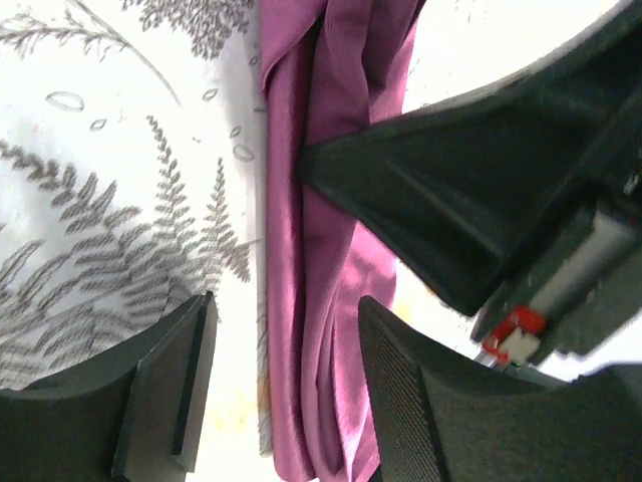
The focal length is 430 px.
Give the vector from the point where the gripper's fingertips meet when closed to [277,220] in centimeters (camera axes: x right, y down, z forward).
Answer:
(-0.4, -2.8, 1.3)

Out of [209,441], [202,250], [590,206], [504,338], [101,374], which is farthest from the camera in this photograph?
[209,441]

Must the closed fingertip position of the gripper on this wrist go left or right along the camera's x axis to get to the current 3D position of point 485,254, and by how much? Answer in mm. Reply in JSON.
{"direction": "right", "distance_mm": 61}

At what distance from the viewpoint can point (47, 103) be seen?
99 mm

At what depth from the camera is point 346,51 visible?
0.148 metres

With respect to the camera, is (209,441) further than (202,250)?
Yes

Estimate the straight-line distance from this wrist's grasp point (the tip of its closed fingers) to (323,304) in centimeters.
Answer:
3.1

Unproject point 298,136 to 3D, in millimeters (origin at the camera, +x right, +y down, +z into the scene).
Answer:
(-8, -38, 157)

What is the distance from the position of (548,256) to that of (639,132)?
3.1 cm

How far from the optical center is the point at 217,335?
0.160 m

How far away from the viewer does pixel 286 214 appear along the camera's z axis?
0.162 m

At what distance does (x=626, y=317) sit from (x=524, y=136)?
1.92 inches

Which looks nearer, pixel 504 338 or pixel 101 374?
pixel 101 374

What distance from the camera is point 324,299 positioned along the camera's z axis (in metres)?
0.175

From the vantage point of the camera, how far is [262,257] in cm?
16.9

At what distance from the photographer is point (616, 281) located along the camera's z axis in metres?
0.097

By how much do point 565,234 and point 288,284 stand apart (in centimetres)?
9.8

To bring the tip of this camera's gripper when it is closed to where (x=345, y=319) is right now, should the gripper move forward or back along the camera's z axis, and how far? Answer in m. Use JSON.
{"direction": "forward", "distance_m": 0.051}

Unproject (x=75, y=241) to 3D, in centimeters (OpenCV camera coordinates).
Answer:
(-6.6, 0.0, 11.1)

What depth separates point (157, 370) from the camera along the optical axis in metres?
0.086

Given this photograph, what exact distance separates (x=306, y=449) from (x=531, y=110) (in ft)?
0.550

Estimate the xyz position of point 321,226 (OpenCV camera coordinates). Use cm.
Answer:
(0.0, -0.6, 16.8)

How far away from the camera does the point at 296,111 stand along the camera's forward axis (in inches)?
6.03

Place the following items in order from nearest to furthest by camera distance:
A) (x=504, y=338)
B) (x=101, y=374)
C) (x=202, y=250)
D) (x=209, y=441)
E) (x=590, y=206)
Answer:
(x=101, y=374) → (x=590, y=206) → (x=504, y=338) → (x=202, y=250) → (x=209, y=441)

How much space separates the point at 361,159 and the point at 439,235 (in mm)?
35

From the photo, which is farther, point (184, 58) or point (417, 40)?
point (417, 40)
